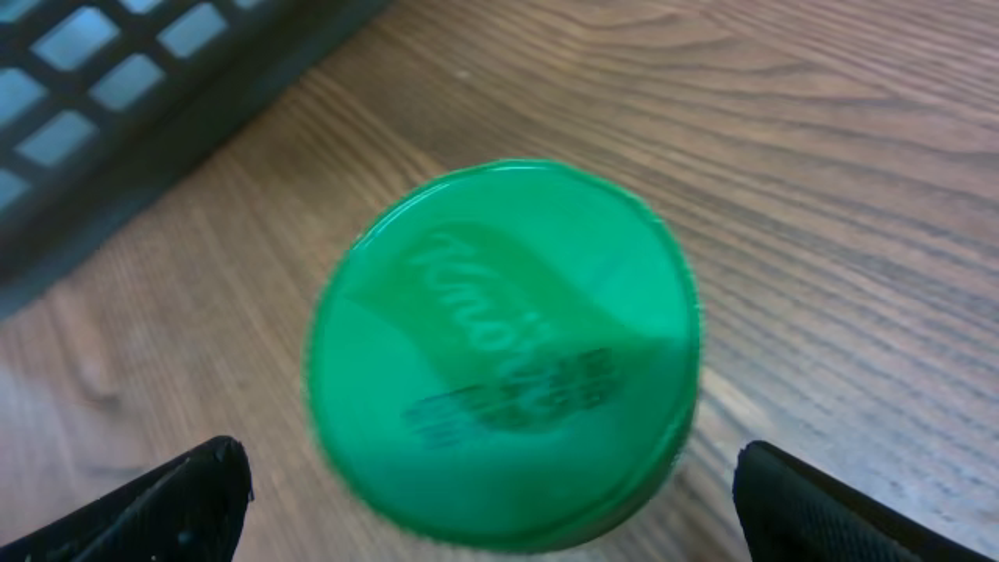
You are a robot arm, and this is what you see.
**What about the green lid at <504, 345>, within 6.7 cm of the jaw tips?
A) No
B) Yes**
B)

